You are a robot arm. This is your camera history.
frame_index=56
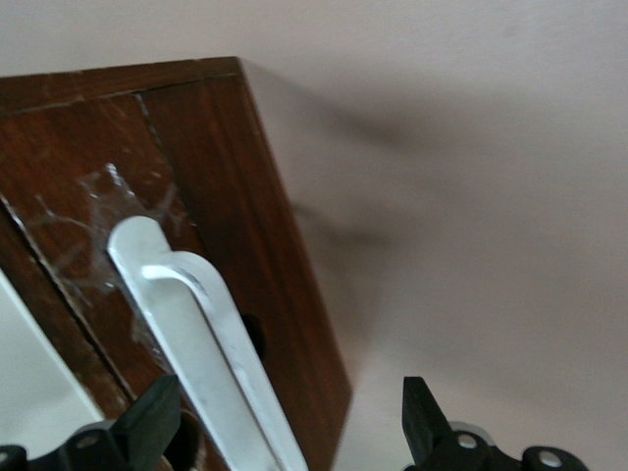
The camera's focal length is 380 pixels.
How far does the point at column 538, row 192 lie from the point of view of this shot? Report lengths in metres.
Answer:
Approximately 0.264 meters.
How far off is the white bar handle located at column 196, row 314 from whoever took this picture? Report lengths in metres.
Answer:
Approximately 0.199 meters.
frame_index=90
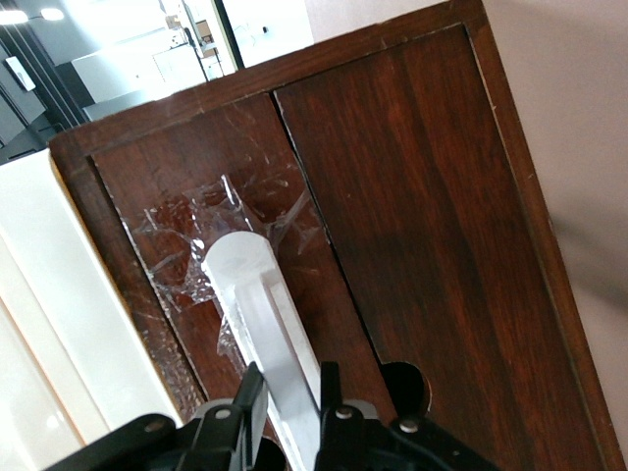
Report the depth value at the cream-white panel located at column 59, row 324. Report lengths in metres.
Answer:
Approximately 0.161 meters.
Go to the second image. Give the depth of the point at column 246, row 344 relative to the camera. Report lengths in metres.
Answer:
Approximately 0.165 meters.
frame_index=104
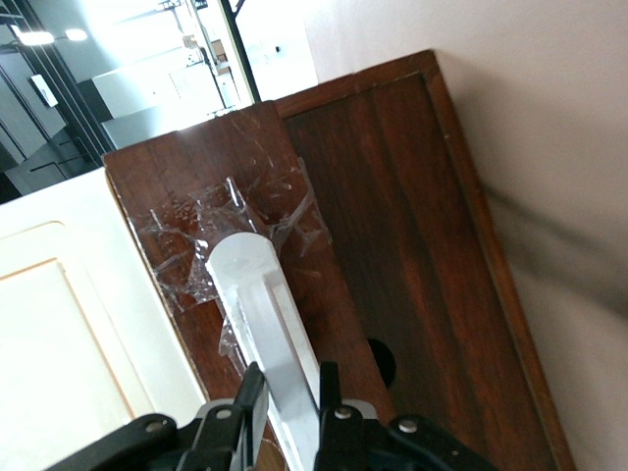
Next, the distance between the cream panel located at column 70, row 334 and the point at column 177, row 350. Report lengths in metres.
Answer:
Approximately 0.058 meters.
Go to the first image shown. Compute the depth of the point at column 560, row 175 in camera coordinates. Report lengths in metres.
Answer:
Approximately 0.254 meters.
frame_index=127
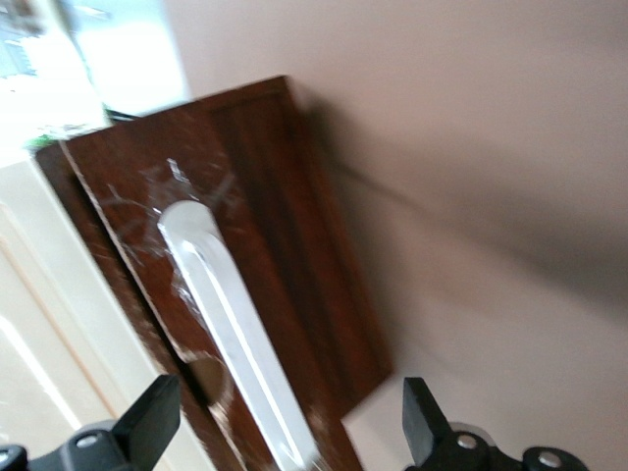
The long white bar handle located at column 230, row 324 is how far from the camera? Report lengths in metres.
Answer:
Approximately 0.252 meters.
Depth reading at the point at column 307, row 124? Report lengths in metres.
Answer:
Approximately 0.354 meters.
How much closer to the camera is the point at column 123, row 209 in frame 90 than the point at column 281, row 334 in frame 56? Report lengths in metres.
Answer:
0.135 meters.
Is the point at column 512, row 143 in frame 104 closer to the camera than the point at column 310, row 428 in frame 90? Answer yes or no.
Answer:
No.
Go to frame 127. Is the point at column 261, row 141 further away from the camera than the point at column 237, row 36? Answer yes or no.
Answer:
No.
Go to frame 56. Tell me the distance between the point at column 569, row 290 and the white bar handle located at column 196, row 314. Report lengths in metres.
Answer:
Approximately 0.273 meters.
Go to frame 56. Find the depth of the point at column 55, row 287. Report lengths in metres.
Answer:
Approximately 0.149 meters.
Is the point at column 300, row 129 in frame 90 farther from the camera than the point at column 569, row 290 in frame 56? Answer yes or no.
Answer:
No.
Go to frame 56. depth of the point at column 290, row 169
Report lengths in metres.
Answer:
Approximately 0.316 meters.
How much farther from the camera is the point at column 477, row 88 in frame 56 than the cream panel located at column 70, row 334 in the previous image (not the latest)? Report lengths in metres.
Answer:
0.034 meters.
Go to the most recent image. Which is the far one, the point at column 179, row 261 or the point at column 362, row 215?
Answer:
The point at column 362, row 215.
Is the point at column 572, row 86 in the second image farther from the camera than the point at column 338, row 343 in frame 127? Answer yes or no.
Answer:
No.
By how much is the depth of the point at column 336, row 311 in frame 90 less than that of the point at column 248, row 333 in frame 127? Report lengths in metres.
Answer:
0.068 meters.
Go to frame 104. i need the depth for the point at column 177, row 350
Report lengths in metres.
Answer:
Approximately 0.226 meters.
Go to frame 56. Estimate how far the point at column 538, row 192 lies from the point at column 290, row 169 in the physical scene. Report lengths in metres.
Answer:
Approximately 0.185 meters.
